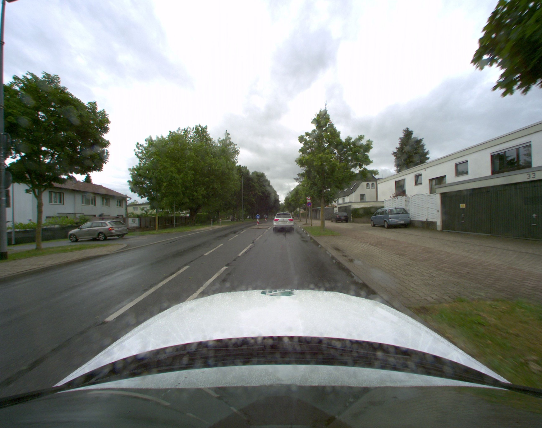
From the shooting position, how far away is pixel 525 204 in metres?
8.19

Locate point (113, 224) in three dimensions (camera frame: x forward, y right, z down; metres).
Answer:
(14.87, -11.79, 0.84)

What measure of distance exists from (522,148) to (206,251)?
958 inches

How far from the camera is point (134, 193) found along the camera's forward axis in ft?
64.0

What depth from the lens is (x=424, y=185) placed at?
2287cm

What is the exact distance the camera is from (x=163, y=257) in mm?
7146

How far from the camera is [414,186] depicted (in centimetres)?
2471

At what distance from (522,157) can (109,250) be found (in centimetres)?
2821

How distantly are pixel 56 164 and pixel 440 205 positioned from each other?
69.0 ft

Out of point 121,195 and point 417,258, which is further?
point 121,195

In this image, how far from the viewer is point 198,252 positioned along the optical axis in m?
7.97

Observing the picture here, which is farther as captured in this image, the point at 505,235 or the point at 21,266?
the point at 505,235

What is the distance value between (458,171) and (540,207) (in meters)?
13.2

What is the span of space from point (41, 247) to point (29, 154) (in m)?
4.24

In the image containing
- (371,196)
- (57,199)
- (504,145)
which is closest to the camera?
(504,145)

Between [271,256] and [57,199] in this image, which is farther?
[57,199]

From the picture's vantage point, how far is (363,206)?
29281mm

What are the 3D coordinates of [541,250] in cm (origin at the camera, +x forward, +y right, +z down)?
(613, 805, 112)

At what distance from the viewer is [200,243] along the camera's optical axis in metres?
10.3

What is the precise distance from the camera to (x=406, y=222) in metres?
15.1

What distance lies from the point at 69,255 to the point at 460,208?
705 inches

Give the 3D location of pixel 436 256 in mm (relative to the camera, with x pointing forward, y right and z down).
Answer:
(6221, 4963, 1319)

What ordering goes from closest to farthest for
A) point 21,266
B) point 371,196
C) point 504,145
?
point 21,266
point 504,145
point 371,196
